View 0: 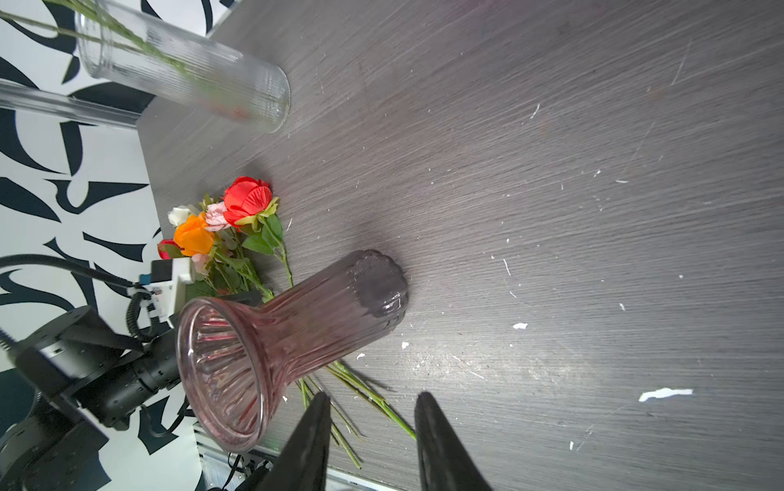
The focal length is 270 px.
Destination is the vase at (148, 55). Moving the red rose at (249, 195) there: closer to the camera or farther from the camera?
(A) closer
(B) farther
(A)
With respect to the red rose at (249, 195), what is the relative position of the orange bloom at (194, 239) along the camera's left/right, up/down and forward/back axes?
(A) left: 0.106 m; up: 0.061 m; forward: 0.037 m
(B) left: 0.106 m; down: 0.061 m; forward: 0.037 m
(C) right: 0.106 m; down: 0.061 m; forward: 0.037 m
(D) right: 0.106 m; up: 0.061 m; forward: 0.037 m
(B)
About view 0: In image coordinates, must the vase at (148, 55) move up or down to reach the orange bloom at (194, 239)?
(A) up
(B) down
(B)
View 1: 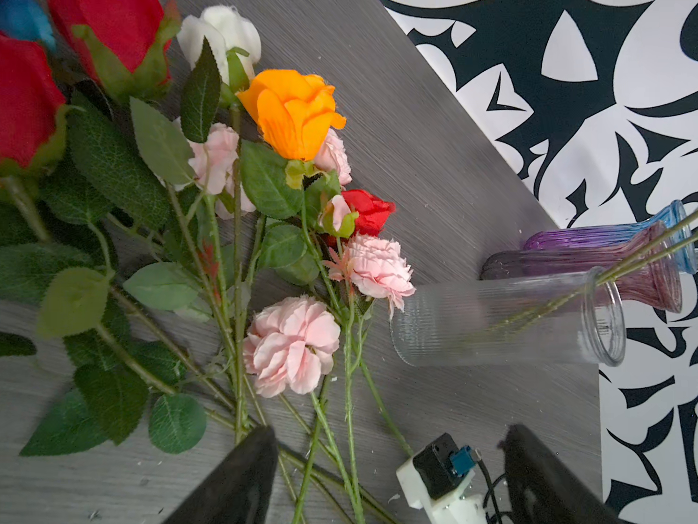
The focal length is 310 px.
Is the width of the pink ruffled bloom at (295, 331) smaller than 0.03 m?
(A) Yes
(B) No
(B)
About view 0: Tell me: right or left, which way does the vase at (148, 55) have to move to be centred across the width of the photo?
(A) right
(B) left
(A)
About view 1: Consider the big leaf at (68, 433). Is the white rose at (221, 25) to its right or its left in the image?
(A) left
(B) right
(B)
